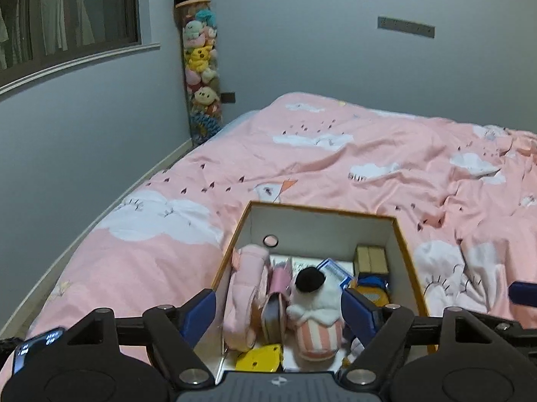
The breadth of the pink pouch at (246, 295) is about 4 cm.
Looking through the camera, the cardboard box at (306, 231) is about 42 cm away.
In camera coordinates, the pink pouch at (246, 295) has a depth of 30 cm.
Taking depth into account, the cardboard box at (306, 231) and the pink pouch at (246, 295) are 16 cm apart.
